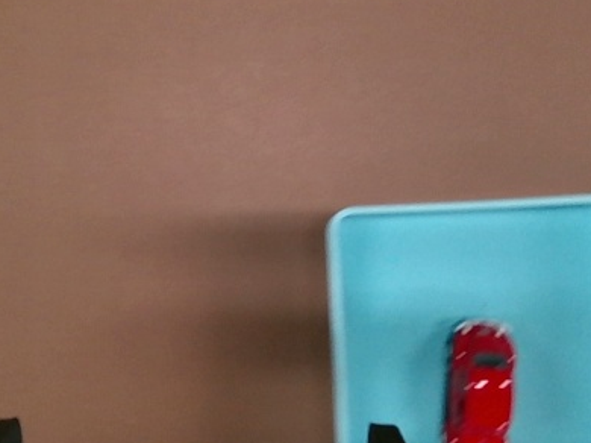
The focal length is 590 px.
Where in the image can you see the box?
[478,208]

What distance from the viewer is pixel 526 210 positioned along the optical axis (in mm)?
449

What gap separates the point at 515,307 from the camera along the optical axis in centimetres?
45.5

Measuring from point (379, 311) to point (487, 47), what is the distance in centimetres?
21.1

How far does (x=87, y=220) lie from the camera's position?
45.5cm

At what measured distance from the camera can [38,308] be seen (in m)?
0.460

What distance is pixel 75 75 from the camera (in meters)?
0.446

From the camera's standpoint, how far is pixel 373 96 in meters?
0.446

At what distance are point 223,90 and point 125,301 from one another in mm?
184

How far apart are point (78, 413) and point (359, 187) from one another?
0.961 feet

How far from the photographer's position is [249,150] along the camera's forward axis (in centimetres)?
45.0

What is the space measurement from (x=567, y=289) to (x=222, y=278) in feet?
0.848

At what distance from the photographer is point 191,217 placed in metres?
0.454

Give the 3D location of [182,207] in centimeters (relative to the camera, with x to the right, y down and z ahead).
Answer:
(-8.9, -1.1, 45.3)

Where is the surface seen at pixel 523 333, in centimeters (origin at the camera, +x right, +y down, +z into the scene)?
(17.0, 8.4, 45.6)

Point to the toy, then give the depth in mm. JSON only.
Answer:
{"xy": [481, 393], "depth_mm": 419}
